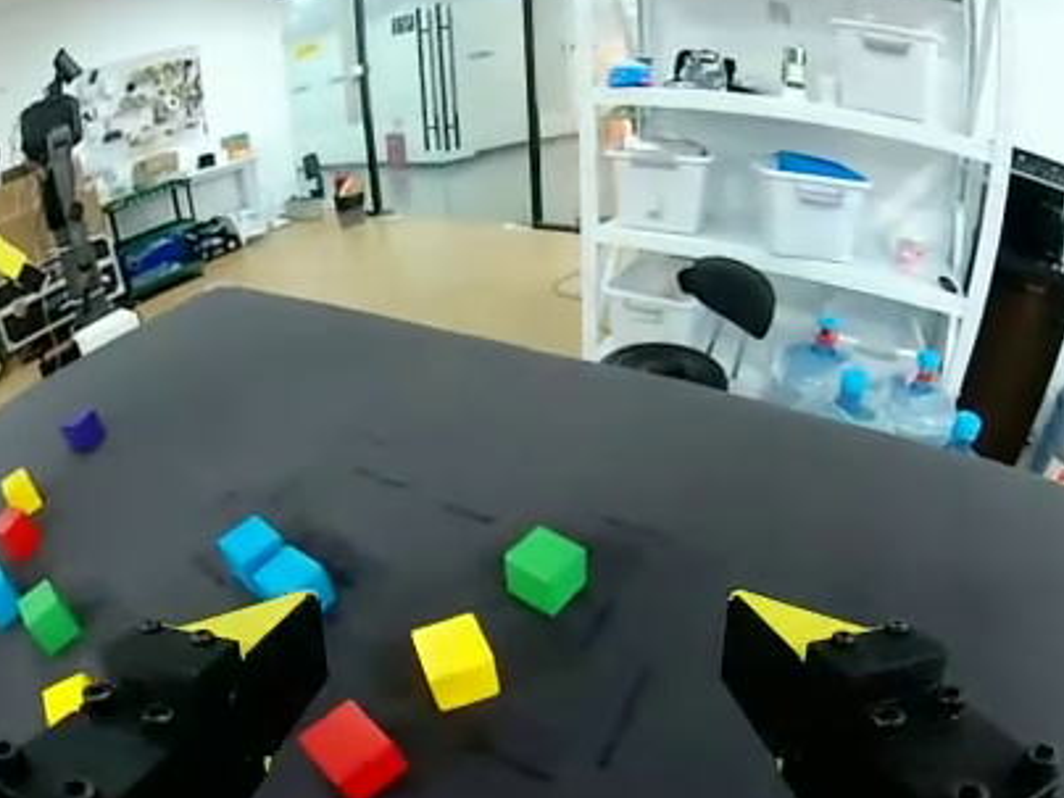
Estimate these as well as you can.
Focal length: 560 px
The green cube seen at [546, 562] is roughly 1.5in across.
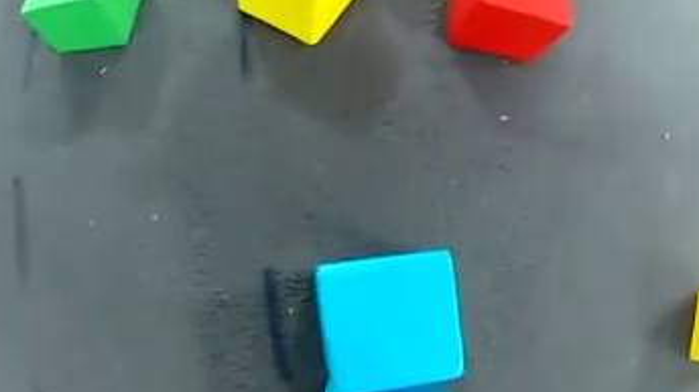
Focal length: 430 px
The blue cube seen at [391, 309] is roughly 1.2in across.
